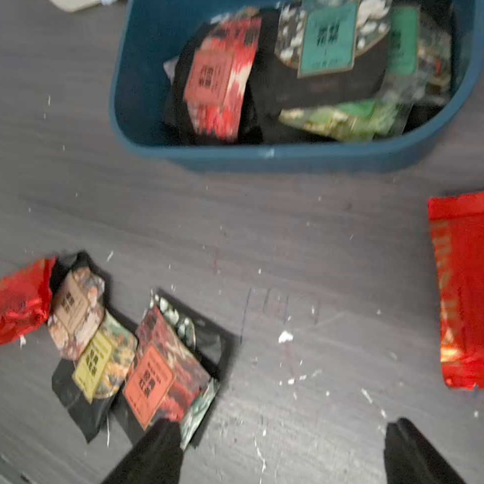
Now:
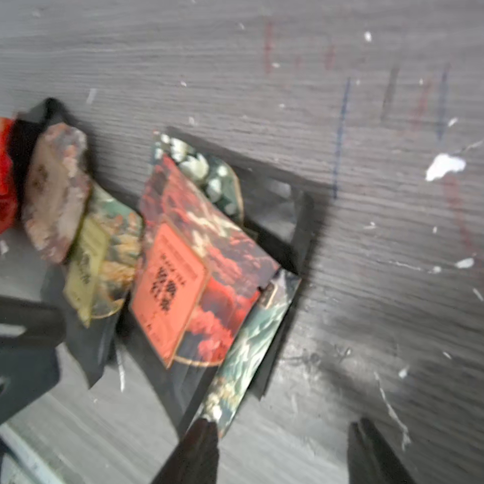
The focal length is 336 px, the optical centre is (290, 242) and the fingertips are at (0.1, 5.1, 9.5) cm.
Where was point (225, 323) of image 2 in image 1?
[180, 405]
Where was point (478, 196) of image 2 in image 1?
[297, 352]
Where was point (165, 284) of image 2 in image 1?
[148, 380]
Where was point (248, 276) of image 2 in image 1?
[194, 381]
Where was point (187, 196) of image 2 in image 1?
[166, 333]
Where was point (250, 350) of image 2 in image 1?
[192, 420]
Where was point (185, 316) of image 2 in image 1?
[158, 399]
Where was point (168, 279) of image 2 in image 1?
[150, 377]
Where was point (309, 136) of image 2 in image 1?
[231, 311]
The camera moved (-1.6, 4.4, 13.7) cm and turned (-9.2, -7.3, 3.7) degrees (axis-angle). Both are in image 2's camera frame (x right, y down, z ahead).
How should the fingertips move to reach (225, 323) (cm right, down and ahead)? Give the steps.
In image 1: (180, 405)
Lens distortion: small, but non-square pixels can throw off triangulation
Depth by eye ≈ 12.5 cm
Right of the camera ≈ -2.4 cm
Down from the camera ≈ 2.8 cm
From the fingertips = (right, down, depth) - fingertips = (-2.4, 2.8, 12.5) - (0.1, 5.1, 9.5) = (-2.5, -2.3, 3.0) cm
Between the fingers? no
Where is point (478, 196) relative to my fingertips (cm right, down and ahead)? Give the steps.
In image 1: (297, 352)
Lens distortion: small
With the camera's turn undone = (297, 352) rotated by (9.2, 7.3, -3.7) degrees = (344, 294)
Disparity in x = 344 - 478 = -134 px
Pixels from centre = 344 - 290 = 54 px
Depth = (focal length · move right - pixels from centre · move ahead) / disparity = (336 · (-1.6) - 54 · 13.7) / (-134) = (-537.6 - 739.8) / (-134) = -1277.4 / (-134) = 9.5 cm
Right of the camera = (x - centre x) · depth / focal length = (478 - 290) · 9.5 / 336 = 5.3 cm
Down from the camera = (y - centre y) · depth / focal length = (196 - 242) · 9.5 / 336 = -1.3 cm
From the fingertips = (right, down, depth) - fingertips = (5.3, -1.3, 9.5) - (0.1, 5.1, 9.5) = (5.2, -6.4, 0.0) cm
Between the fingers? no
